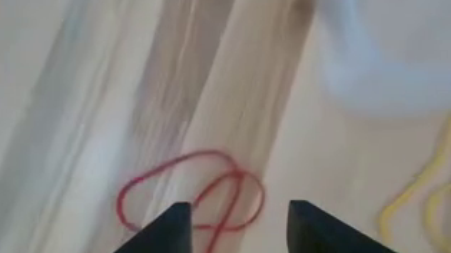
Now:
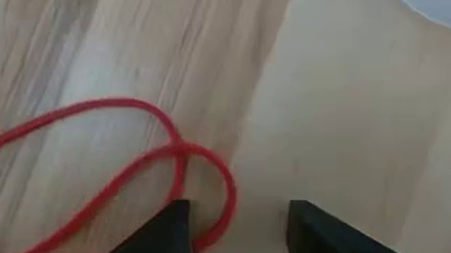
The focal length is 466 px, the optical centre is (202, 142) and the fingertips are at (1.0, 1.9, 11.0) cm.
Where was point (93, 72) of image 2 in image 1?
[196, 137]
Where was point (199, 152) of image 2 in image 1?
[247, 174]
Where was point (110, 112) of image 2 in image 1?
[204, 157]
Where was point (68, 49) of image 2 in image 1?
[183, 127]
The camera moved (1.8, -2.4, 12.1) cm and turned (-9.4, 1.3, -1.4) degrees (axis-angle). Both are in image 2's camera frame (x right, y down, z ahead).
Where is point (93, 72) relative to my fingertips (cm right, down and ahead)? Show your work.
Same point in image 1: (196, 137)
Lens distortion: small
Corrected for the turn = (196, 137) rotated by (9.4, -1.3, 1.4) degrees = (186, 59)
Shift in x = 186 - 93 = 93 px
Pixels from centre = 186 - 202 = -16 px
Depth = (focal length · move right - pixels from centre · move ahead) / shift = (466 · 1.8 - (-16) · 12.1) / 93 = (838.8 - (-193.6)) / 93 = 1032.4 / 93 = 11.1 cm
Right of the camera = (x - centre x) · depth / focal length = (93 - 202) · 11.1 / 466 = -2.6 cm
Down from the camera = (y - centre y) · depth / focal length = (72 - 142) · 11.1 / 466 = -1.7 cm
Offset = (right, down, depth) - fingertips = (-2.6, -1.7, 11.1) - (1.0, 1.9, 11.0) = (-3.6, -3.6, 0.1) cm
Between the fingers? no
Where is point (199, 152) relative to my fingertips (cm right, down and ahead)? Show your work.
Same point in image 1: (247, 174)
Lens distortion: small
Corrected for the turn = (247, 174) rotated by (9.4, -1.3, 1.4) degrees = (237, 98)
Shift in y = 98 - 152 = -54 px
Pixels from centre = 98 - 142 = -44 px
Depth = (focal length · move down - pixels from centre · move ahead) / shift = (466 · (-2.4) - (-44) · 12.1) / (-54) = (-1118.4 - (-532.4)) / (-54) = -586 / (-54) = 10.9 cm
Right of the camera = (x - centre x) · depth / focal length = (199 - 202) · 10.9 / 466 = -0.1 cm
Down from the camera = (y - centre y) · depth / focal length = (152 - 142) · 10.9 / 466 = 0.2 cm
Offset = (right, down, depth) - fingertips = (-0.1, 0.2, 10.9) - (1.0, 1.9, 11.0) = (-1.1, -1.7, -0.1) cm
Between the fingers? maybe
